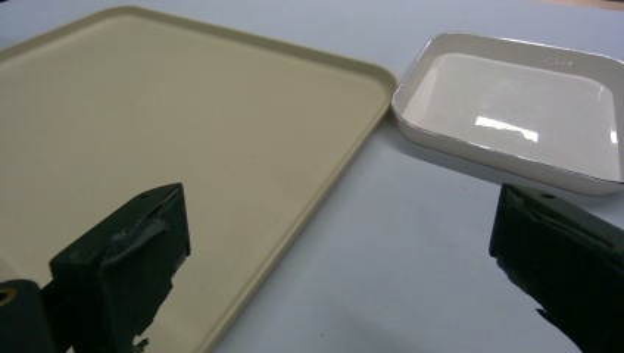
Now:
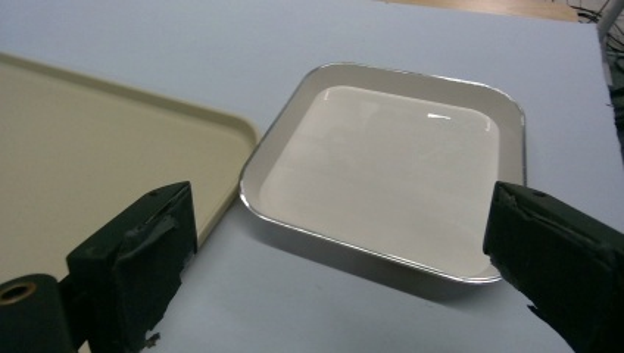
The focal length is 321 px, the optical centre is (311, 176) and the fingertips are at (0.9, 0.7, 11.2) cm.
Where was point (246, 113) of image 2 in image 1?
[384, 63]
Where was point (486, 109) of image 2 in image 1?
[598, 77]
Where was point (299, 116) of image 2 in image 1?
[424, 72]
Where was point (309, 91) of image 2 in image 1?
[431, 54]
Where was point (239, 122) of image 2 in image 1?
[377, 70]
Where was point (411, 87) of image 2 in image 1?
[522, 56]
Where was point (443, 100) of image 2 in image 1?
[554, 68]
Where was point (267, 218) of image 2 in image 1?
[415, 127]
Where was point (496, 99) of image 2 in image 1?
[611, 68]
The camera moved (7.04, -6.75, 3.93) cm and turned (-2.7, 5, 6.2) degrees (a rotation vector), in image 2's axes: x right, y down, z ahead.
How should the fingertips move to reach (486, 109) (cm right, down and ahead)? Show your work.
Same point in image 1: (598, 77)
Lens distortion: small
With the camera's turn undone = (598, 77) rotated by (2.7, -5, -6.2) degrees = (543, 40)
Disparity in y = 40 - 109 = -69 px
Pixels from centre = 40 - 176 = -136 px
Depth = (focal length × move down - pixels from centre × move ahead) / disparity = (321 × (-6.75) - (-136) × 3.93) / (-69) = (-2166.75 - (-534.48)) / (-69) = -1632.27 / (-69) = 23.7 cm
Right of the camera = (x - centre x) × depth / focal length = (486 - 311) × 23.7 / 321 = 12.9 cm
Down from the camera = (y - centre y) × depth / focal length = (109 - 176) × 23.7 / 321 = -4.9 cm
Offset = (right, down, depth) - fingertips = (12.9, -4.9, 23.7) - (0.9, 0.7, 11.2) = (12.0, -5.6, 12.5) cm
Between the fingers? no
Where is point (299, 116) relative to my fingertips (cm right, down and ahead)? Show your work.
Same point in image 1: (424, 72)
Lens distortion: small
With the camera's turn undone = (424, 72) rotated by (2.7, -5, -6.2) degrees = (383, 48)
Disparity in x = 383 - 299 = 84 px
Pixels from centre = 383 - 311 = 72 px
Depth = (focal length × move right - pixels from centre × move ahead) / disparity = (321 × 7.04 - 72 × 3.93) / 84 = (2259.84 - 282.96) / 84 = 1976.88 / 84 = 23.5 cm
Right of the camera = (x - centre x) × depth / focal length = (299 - 311) × 23.5 / 321 = -0.9 cm
Down from the camera = (y - centre y) × depth / focal length = (116 - 176) × 23.5 / 321 = -4.4 cm
Offset = (right, down, depth) - fingertips = (-0.9, -4.4, 23.5) - (0.9, 0.7, 11.2) = (-1.8, -5.1, 12.3) cm
Between the fingers? no
